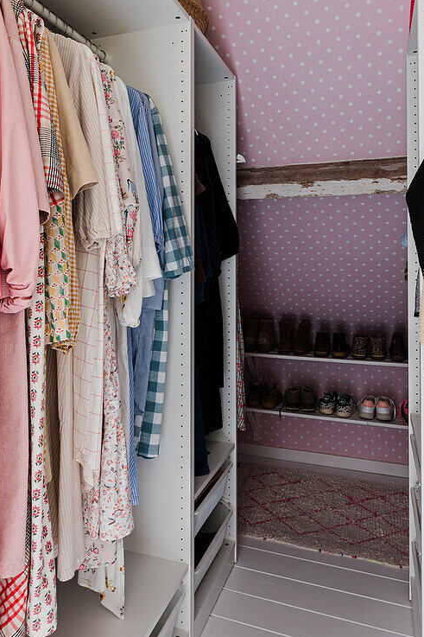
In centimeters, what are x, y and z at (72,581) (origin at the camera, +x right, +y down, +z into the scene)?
(-44, 82, 171)

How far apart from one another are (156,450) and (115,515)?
348 millimetres

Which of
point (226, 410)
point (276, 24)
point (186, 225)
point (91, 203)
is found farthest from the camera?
point (226, 410)

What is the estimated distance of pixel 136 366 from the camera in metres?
1.58

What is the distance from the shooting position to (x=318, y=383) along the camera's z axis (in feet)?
10.8

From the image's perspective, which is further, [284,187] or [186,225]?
[284,187]

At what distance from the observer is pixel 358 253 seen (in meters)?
2.73

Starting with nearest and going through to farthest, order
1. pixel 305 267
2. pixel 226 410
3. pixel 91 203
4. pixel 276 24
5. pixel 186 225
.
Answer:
pixel 91 203 → pixel 186 225 → pixel 276 24 → pixel 226 410 → pixel 305 267

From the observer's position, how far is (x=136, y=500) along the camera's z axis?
1418 millimetres

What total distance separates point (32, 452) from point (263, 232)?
205 cm

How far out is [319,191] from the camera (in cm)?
233

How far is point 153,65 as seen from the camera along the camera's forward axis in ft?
5.10

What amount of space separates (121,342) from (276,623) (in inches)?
48.7

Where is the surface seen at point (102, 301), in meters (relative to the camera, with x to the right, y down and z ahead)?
(-0.25, -0.04, 1.18)

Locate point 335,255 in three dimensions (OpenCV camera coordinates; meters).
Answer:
(0.68, -0.35, 2.78)

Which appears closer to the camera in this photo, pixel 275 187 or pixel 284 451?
pixel 275 187

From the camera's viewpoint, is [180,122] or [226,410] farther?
[226,410]

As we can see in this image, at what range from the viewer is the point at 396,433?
3172 millimetres

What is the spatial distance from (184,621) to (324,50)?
206 cm

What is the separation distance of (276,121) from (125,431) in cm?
153

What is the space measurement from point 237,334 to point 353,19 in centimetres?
137

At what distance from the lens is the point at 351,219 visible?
2574 mm

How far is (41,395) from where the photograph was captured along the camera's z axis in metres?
1.00
